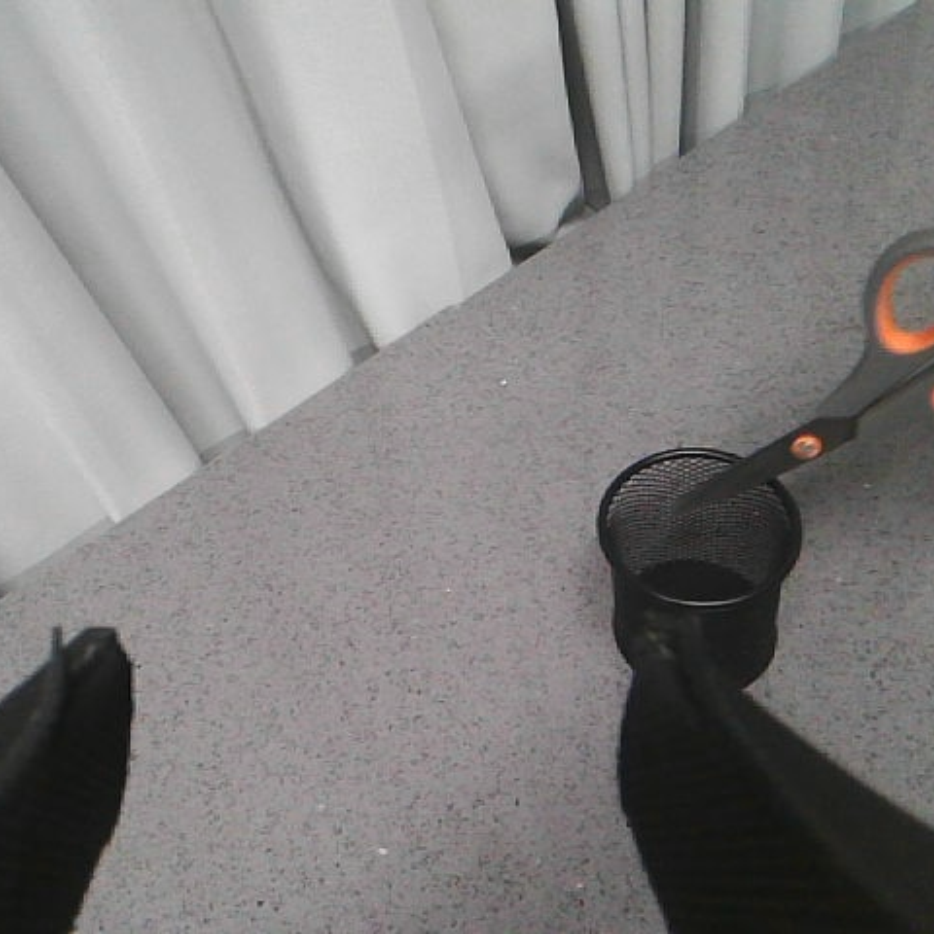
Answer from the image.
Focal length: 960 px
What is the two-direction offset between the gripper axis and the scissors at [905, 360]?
19 cm to the right / 3 cm down.
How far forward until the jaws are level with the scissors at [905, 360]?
About 23 cm.
